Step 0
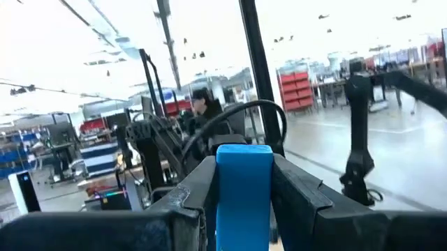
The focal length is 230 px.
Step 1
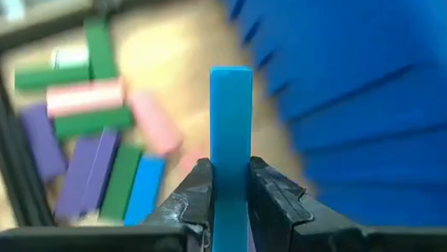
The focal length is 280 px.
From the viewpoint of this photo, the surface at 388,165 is 7.3 in away.
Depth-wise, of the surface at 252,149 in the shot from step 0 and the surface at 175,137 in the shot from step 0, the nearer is the surface at 252,149 in the shot from step 0.
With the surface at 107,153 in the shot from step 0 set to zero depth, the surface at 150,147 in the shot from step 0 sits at -58.4 in.
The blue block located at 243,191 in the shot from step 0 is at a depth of 4.0 in.
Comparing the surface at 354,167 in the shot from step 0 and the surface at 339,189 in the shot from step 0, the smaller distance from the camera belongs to the surface at 339,189 in the shot from step 0.
